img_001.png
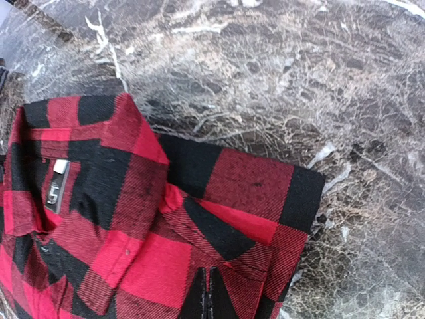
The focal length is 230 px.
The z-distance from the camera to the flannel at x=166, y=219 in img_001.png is 12 centimeters.
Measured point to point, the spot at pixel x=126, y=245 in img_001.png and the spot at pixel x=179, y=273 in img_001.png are 3 centimeters apart.
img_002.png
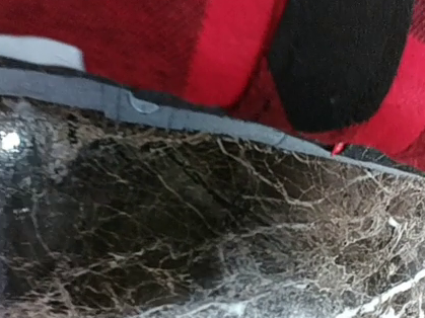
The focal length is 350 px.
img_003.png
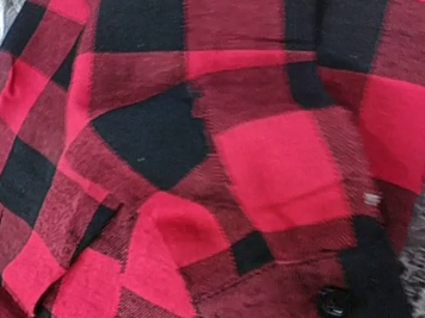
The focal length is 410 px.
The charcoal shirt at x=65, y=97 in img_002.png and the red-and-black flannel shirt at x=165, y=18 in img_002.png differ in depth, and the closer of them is the red-and-black flannel shirt.
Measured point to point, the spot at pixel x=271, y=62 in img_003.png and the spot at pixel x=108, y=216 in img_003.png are 10 centimeters apart.
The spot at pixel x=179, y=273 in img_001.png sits 11 centimeters from the camera.
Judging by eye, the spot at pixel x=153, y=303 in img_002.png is 13 centimeters from the camera.
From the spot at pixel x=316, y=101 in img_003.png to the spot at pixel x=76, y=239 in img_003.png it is 12 centimeters.
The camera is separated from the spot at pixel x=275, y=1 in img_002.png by 5 centimeters.
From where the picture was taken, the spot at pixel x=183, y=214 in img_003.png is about 15 centimeters away.
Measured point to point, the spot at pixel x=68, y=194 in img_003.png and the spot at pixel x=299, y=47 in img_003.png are 13 centimeters apart.
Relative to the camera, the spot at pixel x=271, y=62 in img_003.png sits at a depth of 16 centimeters.
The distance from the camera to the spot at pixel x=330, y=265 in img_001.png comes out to 11 centimeters.
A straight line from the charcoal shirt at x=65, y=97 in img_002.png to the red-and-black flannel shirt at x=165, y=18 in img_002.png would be 9 centimeters long.
